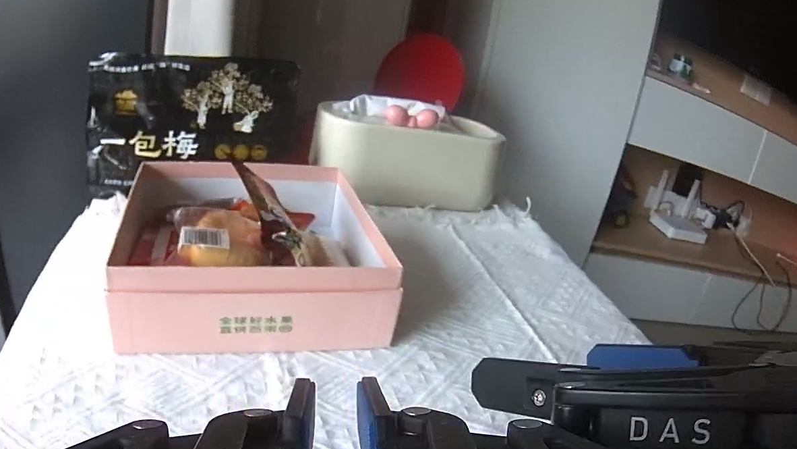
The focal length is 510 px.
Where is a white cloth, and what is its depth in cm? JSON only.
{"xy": [497, 287], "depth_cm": 47.1}
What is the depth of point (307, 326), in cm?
34.2
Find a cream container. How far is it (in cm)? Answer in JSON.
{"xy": [406, 159], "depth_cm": 57.6}
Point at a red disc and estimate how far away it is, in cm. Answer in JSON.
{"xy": [420, 68], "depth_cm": 86.8}
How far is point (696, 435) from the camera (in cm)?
9.9
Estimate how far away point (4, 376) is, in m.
0.284
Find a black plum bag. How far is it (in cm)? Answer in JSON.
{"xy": [194, 115], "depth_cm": 52.8}
